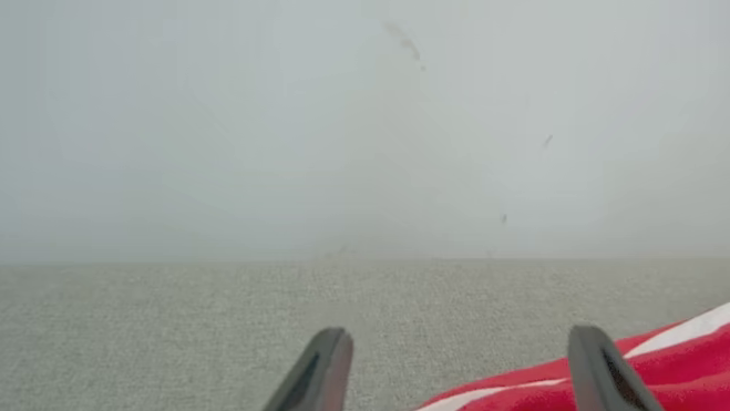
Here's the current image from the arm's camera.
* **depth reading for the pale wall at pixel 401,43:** 506 millimetres
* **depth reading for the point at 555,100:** 543 millimetres
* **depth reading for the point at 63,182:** 538 millimetres
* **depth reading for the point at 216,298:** 287 millimetres
